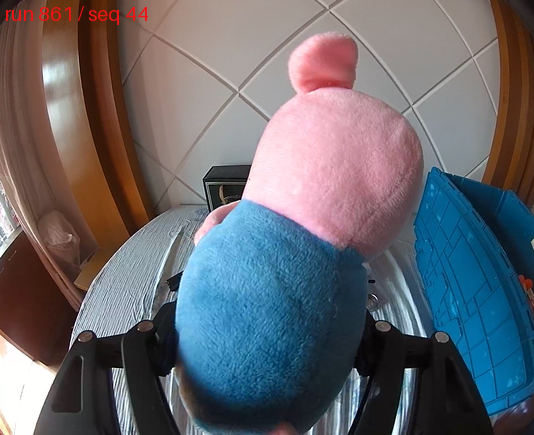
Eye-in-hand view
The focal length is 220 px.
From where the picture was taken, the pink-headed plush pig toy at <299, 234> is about 73 mm away.
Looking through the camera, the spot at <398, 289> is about 513 mm away.
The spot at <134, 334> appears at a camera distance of 63 mm.
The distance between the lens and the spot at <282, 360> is 55 mm.
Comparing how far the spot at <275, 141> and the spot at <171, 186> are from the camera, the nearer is the spot at <275, 141>.
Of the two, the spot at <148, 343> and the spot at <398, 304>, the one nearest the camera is the spot at <148, 343>.
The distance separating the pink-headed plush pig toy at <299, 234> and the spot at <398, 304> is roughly 575 mm.
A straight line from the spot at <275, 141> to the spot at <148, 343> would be 91 mm long.
